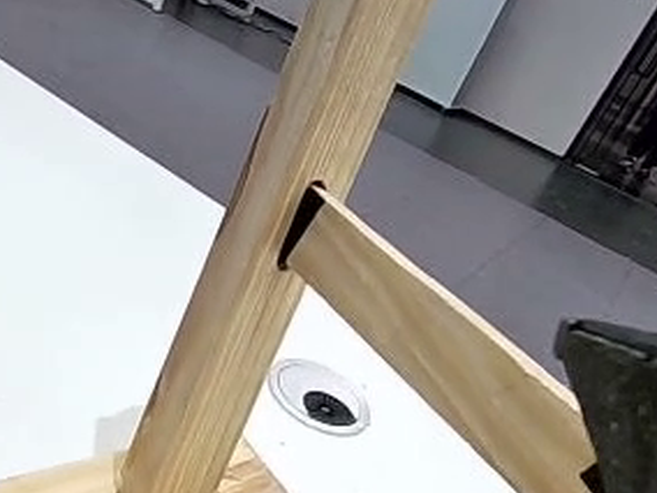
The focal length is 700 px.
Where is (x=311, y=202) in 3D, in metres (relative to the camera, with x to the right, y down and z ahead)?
(-0.006, -0.013, 0.215)

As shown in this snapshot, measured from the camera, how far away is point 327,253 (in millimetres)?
209

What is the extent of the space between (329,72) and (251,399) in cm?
11.1

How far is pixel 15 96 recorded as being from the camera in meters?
0.573

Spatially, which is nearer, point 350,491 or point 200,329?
point 200,329

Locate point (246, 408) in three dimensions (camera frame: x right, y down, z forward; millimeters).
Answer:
(-29, 56, 240)

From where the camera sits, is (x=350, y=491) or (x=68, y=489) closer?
(x=68, y=489)

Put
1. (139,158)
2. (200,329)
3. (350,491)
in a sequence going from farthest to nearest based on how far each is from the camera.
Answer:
(139,158) → (350,491) → (200,329)

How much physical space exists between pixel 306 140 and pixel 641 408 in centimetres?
14.1

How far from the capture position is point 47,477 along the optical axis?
0.224m

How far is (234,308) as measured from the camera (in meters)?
0.218

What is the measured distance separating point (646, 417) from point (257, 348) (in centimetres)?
16.1

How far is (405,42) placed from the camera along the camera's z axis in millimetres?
223

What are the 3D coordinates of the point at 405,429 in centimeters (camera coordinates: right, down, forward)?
(4.1, 9.9, 38.4)

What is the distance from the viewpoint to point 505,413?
0.171 metres

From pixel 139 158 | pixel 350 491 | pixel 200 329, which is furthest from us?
pixel 139 158

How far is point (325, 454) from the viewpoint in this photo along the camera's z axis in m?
0.336

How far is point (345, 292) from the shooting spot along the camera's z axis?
203 mm

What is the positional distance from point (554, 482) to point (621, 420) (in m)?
0.084

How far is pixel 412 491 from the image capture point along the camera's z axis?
339 millimetres

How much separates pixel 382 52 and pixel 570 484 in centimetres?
12.8

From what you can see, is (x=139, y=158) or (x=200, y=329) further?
(x=139, y=158)

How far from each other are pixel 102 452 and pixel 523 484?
0.173m
